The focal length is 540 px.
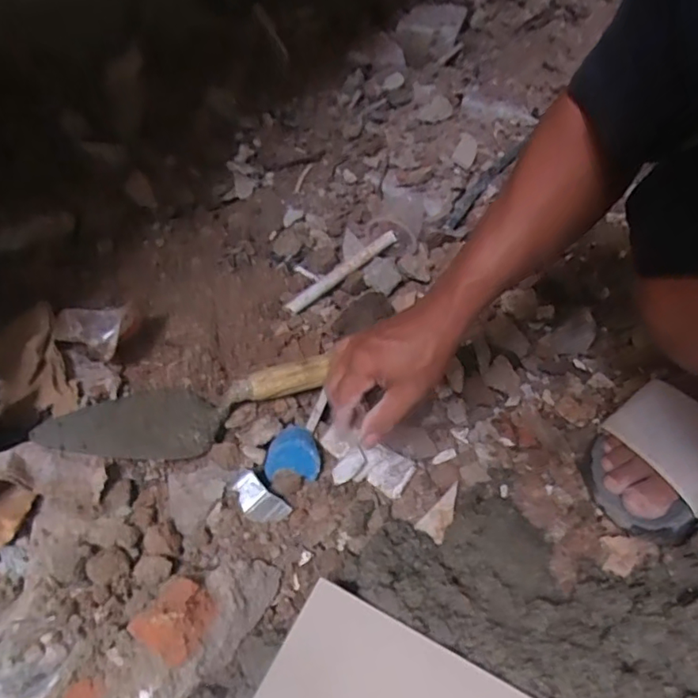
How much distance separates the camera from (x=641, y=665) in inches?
15.67

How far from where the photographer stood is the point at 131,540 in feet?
1.596

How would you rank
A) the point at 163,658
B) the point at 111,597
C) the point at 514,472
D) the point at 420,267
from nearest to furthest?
1. the point at 163,658
2. the point at 111,597
3. the point at 514,472
4. the point at 420,267

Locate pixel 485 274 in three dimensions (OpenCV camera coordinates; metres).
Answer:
(0.104, -0.057, 0.411)

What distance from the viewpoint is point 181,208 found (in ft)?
2.523

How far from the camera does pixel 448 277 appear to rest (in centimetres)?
43.0

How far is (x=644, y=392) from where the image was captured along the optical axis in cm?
52.9

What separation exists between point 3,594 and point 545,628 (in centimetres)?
47.8

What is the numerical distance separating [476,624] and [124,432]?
0.352 m

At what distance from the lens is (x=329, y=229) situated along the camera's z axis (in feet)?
2.512

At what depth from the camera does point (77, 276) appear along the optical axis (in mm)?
680

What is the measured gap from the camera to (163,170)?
31.84 inches

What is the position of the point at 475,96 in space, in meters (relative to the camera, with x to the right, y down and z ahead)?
(0.223, -0.445, 0.954)

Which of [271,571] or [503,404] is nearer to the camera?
[271,571]

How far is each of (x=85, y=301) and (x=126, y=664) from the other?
418 millimetres

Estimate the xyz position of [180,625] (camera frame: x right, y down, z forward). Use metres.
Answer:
(-0.125, 0.205, 0.400)

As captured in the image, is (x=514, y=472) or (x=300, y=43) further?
(x=300, y=43)

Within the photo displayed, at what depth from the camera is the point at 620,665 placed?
1.299 ft

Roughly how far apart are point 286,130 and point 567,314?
515 millimetres

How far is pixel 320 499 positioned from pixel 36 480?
0.847 ft

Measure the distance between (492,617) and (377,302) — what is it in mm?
356

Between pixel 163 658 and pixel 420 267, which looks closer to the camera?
pixel 163 658

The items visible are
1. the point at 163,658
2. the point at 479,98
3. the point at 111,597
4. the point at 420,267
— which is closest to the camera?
the point at 163,658
